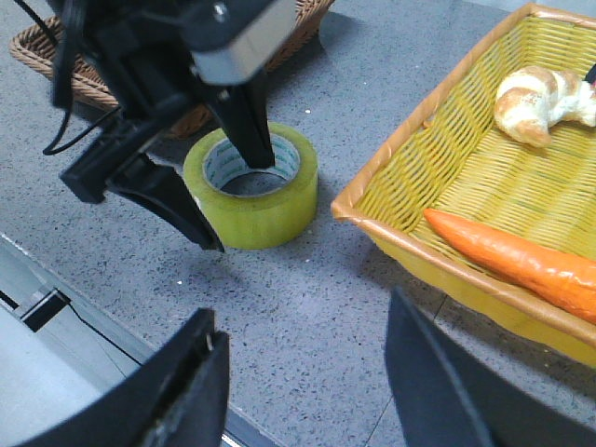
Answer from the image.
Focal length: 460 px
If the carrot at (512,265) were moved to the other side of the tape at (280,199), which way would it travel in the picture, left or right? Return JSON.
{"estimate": "left"}
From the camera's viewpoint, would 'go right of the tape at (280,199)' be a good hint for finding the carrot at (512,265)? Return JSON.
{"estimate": "yes"}
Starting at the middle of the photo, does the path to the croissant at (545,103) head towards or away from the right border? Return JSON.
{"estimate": "towards"}
